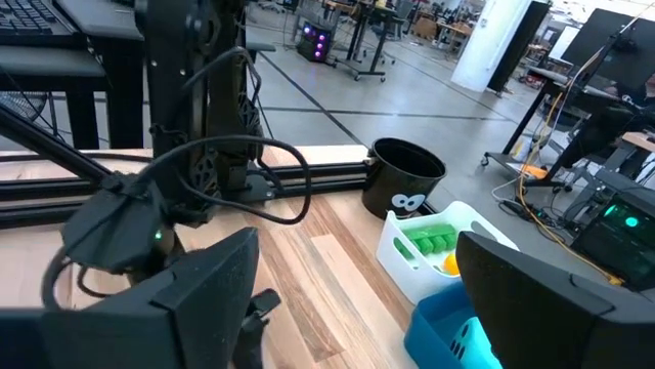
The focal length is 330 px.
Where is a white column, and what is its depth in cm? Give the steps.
Position in the image: (496, 40)
Opposite edges: (474, 32), (506, 48)
Size in the image = √((506 − 474)² + (48 − 32)²) = 36 px
Actual size ≈ 57.0 cm
Distance from the camera = focal length × actual size / size in the image = 330 × 57.0 / 36 = 522.5 cm
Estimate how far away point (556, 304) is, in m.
0.066
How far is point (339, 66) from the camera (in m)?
5.298
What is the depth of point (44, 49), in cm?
68.8
